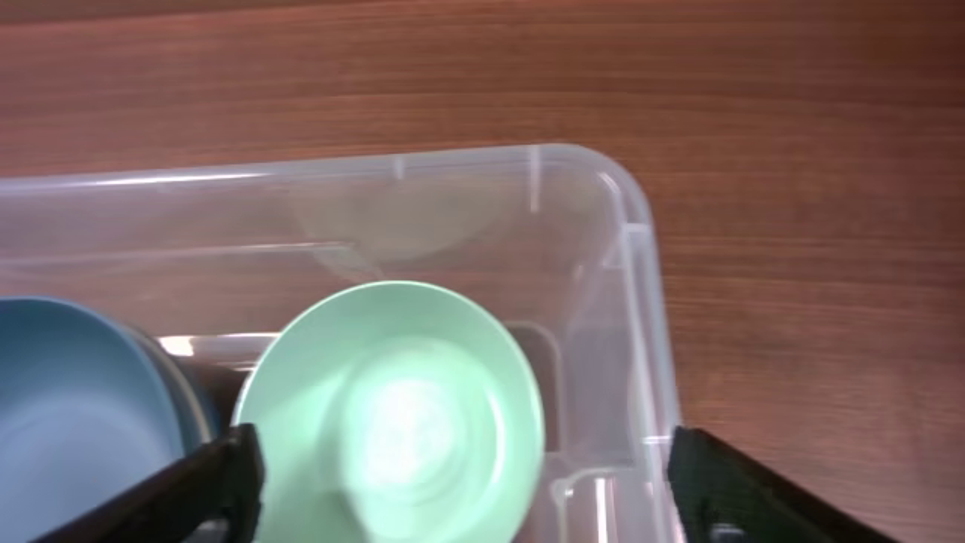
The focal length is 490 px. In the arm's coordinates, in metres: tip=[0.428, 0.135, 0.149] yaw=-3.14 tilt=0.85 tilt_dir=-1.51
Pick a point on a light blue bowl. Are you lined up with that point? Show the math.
Light blue bowl: at (88, 412)
Where the gripper would land, going straight down: (499, 470)
Offset right in the picture ~ -0.197 m
Offset up in the picture ~ 0.024 m
Picture right, in the arm's axes = (cos(yaw), sin(yaw)) = (cos(-3.14), sin(-3.14)) = (-1.000, -0.002)
Picture up, in the arm's axes = (-sin(yaw), cos(yaw)) = (0.002, -1.000)
Move = offset right * picture right + offset up * picture up = -0.197 * (-1.000, -0.002) + 0.024 * (0.002, -1.000) = (0.197, -0.024) m
New position = tip + move = (0.428, 0.135) + (0.197, -0.024) = (0.625, 0.111) m
Distance to move = sqrt(0.197**2 + (-0.024)**2) = 0.198 m
Lined up (within 0.02 m)? 0.198 >= 0.02, so no
